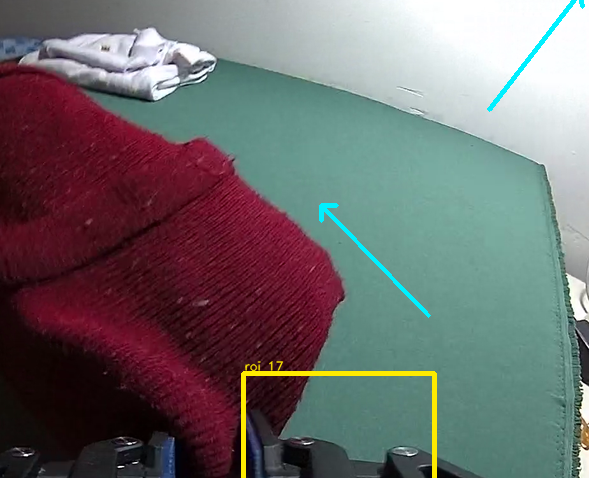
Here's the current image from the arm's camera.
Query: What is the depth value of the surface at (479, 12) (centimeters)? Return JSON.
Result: {"estimate_cm": 57.5}
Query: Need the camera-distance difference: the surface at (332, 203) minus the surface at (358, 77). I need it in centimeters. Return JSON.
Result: {"estimate_cm": -28.2}
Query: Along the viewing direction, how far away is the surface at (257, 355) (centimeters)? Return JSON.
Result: {"estimate_cm": 14.3}
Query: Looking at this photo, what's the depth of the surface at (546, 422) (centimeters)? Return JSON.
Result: {"estimate_cm": 24.3}
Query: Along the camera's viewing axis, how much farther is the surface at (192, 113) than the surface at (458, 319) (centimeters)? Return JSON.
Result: {"estimate_cm": 22.7}
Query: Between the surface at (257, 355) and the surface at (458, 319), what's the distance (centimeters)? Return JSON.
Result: {"estimate_cm": 20.7}
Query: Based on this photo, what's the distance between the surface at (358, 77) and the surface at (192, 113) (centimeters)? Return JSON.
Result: {"estimate_cm": 28.5}
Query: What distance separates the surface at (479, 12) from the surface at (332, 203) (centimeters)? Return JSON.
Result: {"estimate_cm": 40.3}
